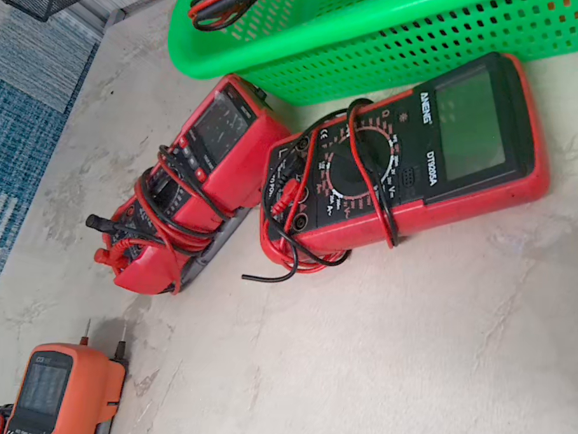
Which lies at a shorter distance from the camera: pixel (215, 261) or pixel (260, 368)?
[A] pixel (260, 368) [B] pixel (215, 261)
A
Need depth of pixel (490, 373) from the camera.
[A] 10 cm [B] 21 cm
B
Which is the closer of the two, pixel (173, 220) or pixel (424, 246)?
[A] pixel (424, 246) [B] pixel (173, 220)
A
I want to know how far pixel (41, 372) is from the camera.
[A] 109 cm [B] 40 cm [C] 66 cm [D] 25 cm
B
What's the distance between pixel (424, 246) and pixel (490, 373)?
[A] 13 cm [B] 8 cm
B
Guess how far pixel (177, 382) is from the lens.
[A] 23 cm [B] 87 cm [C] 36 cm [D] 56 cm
C
